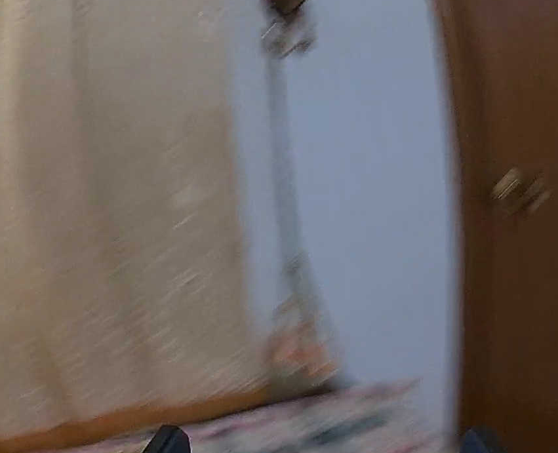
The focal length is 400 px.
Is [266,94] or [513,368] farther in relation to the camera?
[513,368]

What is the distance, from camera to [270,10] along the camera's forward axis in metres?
0.428

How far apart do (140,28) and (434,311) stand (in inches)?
20.10

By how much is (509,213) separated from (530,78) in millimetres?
288

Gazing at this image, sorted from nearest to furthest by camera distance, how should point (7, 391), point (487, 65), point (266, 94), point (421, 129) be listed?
point (7, 391) < point (266, 94) < point (421, 129) < point (487, 65)

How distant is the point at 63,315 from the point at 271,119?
28.3cm

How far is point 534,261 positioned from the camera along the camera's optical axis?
647 millimetres

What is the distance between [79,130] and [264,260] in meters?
0.230

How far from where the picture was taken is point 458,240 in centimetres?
55.8

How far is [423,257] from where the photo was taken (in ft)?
1.739

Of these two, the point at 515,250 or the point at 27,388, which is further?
the point at 515,250

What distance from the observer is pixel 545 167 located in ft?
2.144

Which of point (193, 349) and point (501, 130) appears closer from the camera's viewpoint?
point (193, 349)

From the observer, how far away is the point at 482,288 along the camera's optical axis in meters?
0.583

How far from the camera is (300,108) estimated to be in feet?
1.461

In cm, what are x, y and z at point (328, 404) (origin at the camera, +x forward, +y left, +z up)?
(35.8, -4.7, -17.0)

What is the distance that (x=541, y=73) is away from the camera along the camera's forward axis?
65.1cm

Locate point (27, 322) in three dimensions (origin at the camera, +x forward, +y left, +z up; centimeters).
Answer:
(28.8, 21.5, -6.7)

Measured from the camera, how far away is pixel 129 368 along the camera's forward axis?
32.6 centimetres

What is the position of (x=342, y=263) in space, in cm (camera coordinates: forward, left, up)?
(47.1, -7.5, -4.3)

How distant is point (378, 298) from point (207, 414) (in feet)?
0.848

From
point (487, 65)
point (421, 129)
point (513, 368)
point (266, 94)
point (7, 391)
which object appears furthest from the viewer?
point (513, 368)

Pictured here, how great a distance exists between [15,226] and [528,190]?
0.745 m
